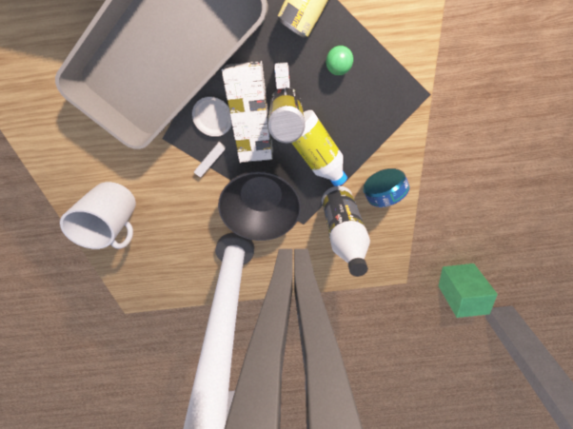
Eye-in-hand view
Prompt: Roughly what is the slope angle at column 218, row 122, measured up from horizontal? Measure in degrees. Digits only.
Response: 0

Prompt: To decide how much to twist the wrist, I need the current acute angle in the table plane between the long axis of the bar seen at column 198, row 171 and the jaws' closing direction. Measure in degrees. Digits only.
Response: 47

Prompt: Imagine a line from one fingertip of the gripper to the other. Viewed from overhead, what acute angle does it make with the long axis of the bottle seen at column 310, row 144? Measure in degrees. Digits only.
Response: 55

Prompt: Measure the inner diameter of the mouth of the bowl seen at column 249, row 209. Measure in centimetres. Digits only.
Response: 16

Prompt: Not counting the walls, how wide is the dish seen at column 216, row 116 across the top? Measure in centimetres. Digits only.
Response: 6

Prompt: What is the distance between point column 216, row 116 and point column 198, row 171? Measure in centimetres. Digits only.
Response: 12

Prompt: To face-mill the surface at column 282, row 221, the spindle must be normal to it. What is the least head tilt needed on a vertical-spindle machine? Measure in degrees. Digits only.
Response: 56

